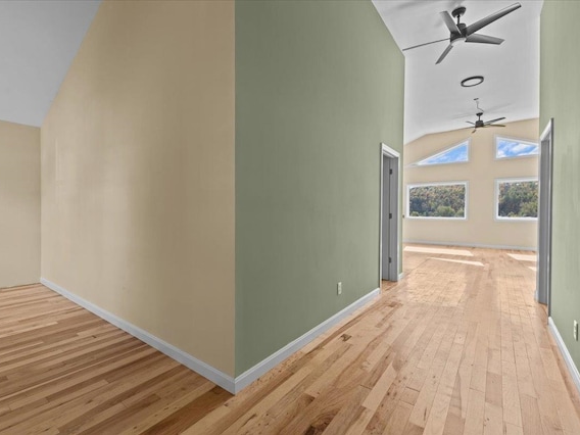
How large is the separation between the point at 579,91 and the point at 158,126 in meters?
3.18

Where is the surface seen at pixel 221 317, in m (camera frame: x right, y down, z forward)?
(-0.47, 0.68, 2.00)

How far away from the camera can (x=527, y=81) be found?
5980mm

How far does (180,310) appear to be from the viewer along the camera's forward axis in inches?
90.9

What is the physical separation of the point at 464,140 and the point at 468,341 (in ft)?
27.3

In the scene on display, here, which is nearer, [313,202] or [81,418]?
[81,418]

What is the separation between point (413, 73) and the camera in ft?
18.8

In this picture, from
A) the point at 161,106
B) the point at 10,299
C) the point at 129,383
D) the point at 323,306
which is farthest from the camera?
the point at 10,299

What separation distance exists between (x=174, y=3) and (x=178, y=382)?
2.85 m

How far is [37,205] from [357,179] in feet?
16.6

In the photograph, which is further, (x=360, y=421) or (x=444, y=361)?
(x=444, y=361)

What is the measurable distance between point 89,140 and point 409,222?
9.59 meters

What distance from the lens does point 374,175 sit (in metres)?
3.99

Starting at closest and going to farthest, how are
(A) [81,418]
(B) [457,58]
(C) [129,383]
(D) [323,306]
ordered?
1. (A) [81,418]
2. (C) [129,383]
3. (D) [323,306]
4. (B) [457,58]

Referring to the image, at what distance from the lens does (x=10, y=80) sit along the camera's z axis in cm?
382

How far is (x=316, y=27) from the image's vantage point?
2.74 m

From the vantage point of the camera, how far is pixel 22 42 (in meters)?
3.47

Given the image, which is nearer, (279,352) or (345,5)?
(279,352)

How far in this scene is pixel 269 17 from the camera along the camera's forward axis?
2152mm

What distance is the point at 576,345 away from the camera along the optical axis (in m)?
2.17

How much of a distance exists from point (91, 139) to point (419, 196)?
9.61 m

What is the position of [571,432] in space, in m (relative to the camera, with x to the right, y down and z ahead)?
(1.50, 1.15, 1.64)

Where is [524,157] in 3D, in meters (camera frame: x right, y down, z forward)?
(6.39, -1.63, 8.34)
